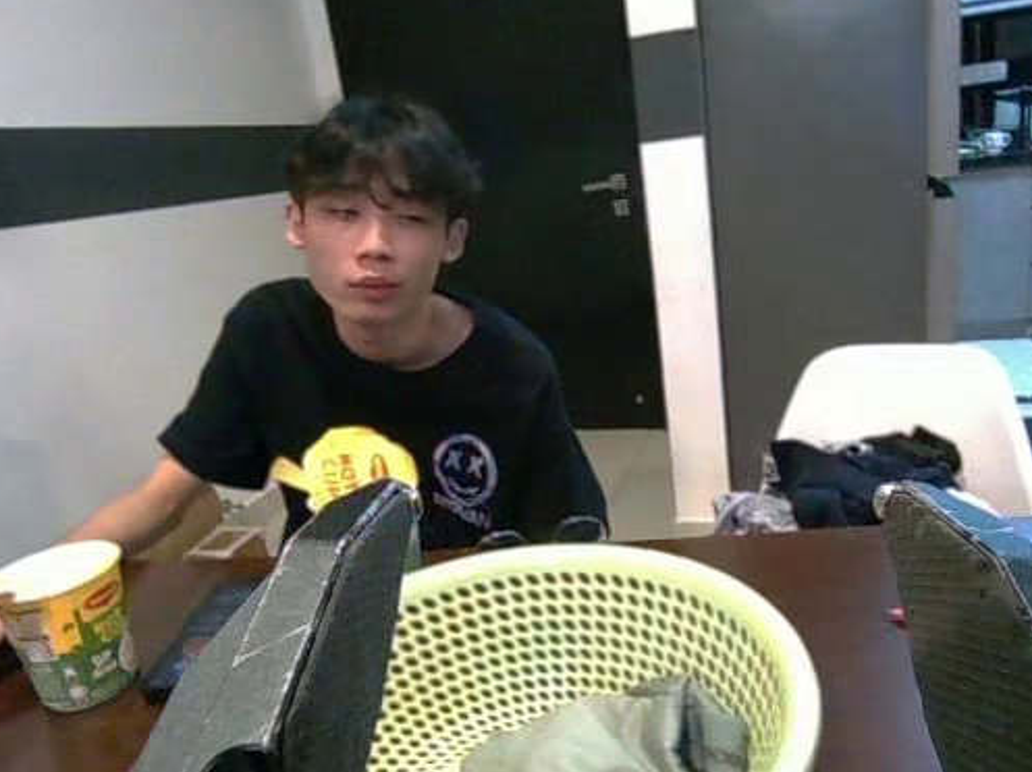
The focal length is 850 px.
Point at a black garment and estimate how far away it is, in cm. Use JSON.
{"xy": [486, 432], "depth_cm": 97.2}
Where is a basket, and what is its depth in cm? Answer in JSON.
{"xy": [513, 633], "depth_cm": 56.3}
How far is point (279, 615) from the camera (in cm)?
7.7
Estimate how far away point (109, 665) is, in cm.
66.2
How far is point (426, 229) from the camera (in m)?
0.805
